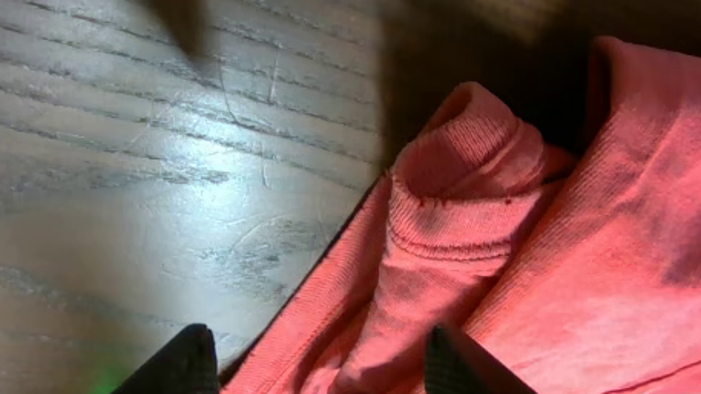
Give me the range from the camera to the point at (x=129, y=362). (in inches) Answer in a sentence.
The point at (x=129, y=362) sits 7.0 inches from the camera.

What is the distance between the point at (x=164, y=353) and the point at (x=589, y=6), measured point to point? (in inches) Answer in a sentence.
The 3D distance between the point at (x=164, y=353) and the point at (x=589, y=6) comes to 4.9 inches.

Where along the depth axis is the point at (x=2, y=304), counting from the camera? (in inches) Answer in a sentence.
By my estimate, the point at (x=2, y=304) is 5.7 inches from the camera.

